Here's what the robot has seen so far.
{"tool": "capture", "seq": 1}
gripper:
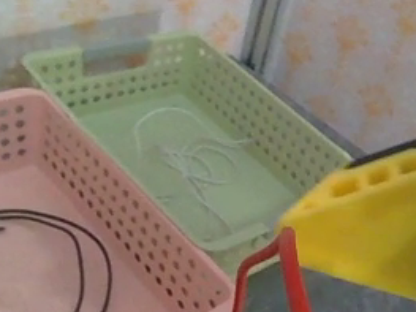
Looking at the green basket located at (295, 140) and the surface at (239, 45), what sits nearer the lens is the green basket located at (295, 140).
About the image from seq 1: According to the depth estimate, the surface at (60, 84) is 26.3in from the camera.
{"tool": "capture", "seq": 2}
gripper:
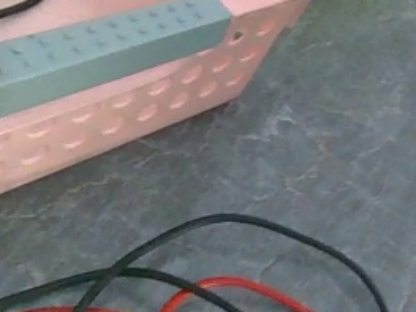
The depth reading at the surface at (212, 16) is 7.2in.
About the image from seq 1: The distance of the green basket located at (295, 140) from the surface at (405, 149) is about 17.4in.
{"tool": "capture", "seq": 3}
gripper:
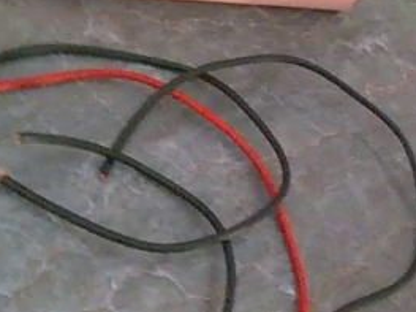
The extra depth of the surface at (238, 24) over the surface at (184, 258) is 2.8in.
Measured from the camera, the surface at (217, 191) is 9.3in away.
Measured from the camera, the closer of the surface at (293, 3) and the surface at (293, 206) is the surface at (293, 206).
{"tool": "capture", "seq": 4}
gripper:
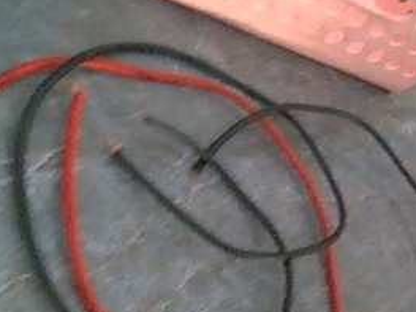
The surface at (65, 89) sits 8.7in from the camera.
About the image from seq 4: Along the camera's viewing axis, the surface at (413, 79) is 13.1in out.
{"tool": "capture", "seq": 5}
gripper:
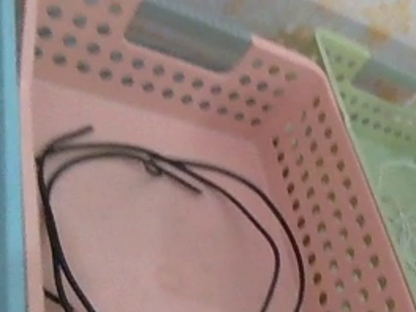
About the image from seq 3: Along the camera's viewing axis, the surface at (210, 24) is 11.0in out.
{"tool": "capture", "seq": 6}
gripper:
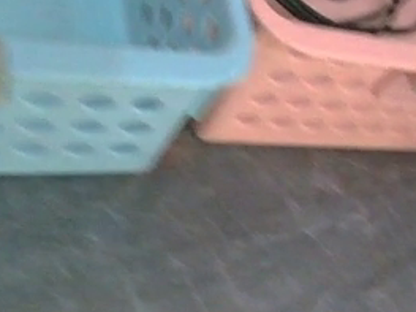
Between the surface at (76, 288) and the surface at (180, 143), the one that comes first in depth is the surface at (76, 288).
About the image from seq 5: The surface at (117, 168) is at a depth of 15.7in.
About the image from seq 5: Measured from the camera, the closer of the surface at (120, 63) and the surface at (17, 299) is the surface at (17, 299).
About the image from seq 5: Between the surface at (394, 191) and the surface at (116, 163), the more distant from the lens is the surface at (394, 191).
